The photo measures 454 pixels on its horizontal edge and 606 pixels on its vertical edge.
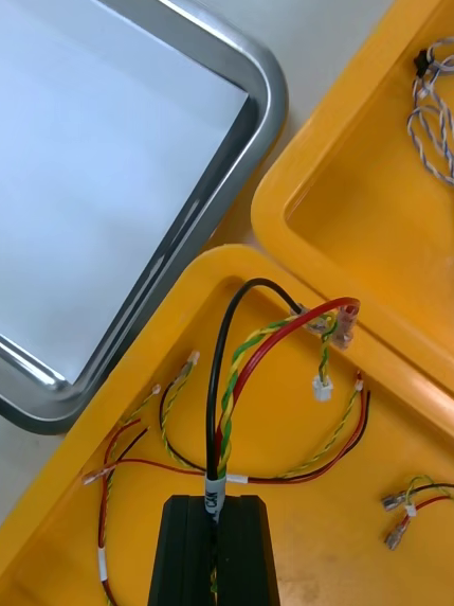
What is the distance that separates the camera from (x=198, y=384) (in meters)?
0.268

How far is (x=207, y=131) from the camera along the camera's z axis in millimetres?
250

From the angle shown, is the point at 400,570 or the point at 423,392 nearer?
the point at 423,392

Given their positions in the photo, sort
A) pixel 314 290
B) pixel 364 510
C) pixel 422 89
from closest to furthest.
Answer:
pixel 314 290 → pixel 422 89 → pixel 364 510

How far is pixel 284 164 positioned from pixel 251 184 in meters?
0.046

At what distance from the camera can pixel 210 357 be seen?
266mm

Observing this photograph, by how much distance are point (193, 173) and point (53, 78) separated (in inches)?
4.12

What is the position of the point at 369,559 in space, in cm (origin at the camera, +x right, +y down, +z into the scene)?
(9.4, 16.9, 27.4)

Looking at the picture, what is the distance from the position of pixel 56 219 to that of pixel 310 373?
18.7 centimetres

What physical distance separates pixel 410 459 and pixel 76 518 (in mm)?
226

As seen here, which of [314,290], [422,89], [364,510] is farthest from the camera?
[364,510]

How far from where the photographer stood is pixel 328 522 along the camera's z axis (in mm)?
272

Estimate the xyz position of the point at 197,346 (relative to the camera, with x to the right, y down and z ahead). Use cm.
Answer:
(-1.9, 2.8, 26.5)

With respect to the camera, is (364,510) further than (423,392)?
Yes

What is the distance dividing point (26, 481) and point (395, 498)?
24.7 centimetres

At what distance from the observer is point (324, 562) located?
27.5 cm

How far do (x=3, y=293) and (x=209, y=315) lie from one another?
0.444 ft

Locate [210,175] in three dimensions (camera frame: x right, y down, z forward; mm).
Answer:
(-10, -77, 252)

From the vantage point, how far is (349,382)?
0.263 metres

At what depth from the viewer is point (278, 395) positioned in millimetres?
266

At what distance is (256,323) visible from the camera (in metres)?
0.262

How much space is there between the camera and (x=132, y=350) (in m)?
0.202

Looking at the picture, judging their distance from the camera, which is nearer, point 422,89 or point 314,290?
point 314,290
